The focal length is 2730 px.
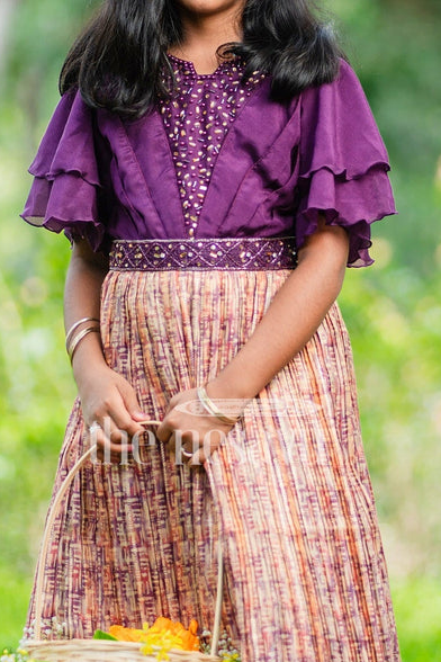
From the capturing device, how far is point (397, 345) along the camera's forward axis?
15.2 metres

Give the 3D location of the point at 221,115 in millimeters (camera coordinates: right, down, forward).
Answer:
(1, -394, 5011)

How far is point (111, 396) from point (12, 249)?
3060 centimetres

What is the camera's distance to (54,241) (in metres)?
15.3

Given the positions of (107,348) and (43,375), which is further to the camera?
(43,375)

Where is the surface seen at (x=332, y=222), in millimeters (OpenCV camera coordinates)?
(200, -194, 4885)

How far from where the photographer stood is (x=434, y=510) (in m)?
15.4

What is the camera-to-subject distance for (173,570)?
4949 mm

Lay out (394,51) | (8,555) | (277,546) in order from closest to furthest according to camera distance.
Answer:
(277,546) → (8,555) → (394,51)

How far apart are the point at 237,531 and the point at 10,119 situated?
32274mm

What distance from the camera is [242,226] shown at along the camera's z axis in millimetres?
4950

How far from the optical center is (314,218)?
16.1 feet

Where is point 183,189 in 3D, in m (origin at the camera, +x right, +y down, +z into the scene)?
(-0.07, -0.26, 4.96)

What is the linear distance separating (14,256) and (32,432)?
66.5 feet

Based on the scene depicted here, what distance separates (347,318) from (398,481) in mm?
1006

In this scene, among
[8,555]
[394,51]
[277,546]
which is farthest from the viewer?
[394,51]

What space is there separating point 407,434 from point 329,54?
10207 millimetres

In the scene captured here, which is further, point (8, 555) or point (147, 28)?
point (8, 555)

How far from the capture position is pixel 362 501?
195 inches

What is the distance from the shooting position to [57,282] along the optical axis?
582 inches

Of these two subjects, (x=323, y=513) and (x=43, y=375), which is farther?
(x=43, y=375)

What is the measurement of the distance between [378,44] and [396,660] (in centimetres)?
2257

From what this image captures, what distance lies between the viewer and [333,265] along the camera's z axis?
16.1ft
